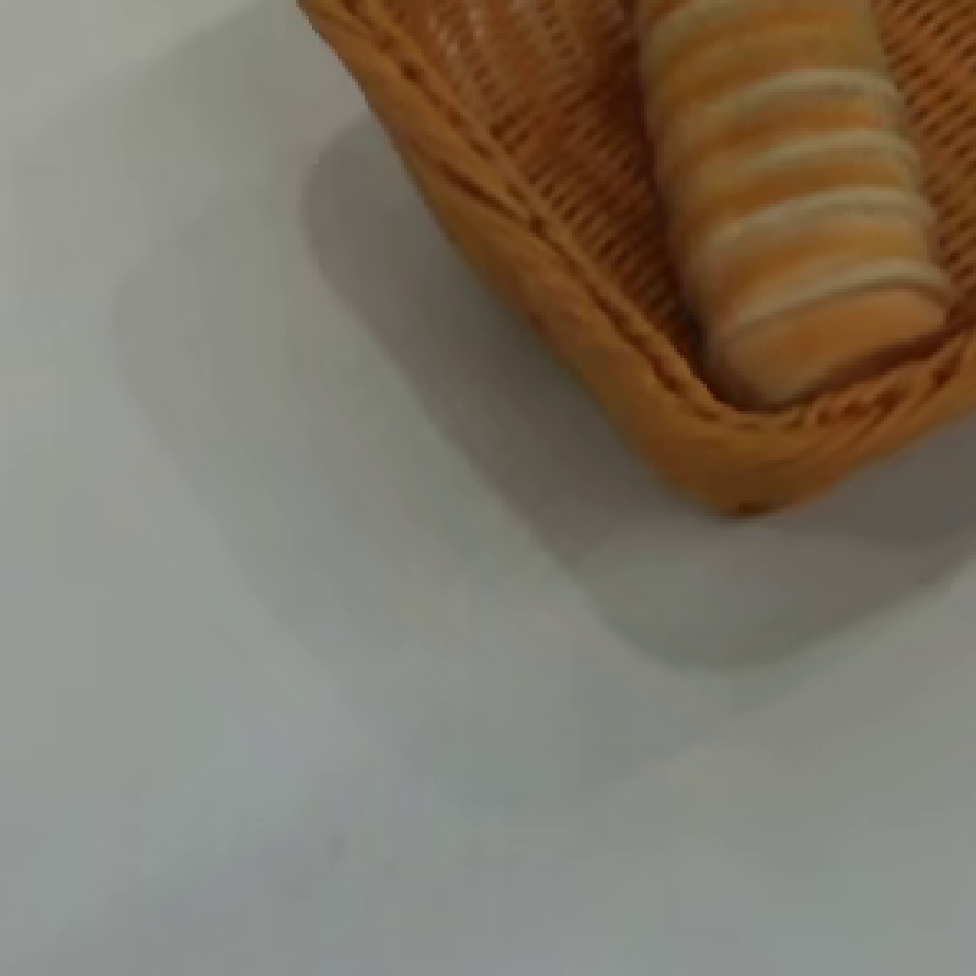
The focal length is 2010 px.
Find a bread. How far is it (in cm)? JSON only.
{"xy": [787, 165], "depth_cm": 49.0}
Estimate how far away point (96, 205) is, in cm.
55.6
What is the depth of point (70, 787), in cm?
48.9
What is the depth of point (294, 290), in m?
0.546
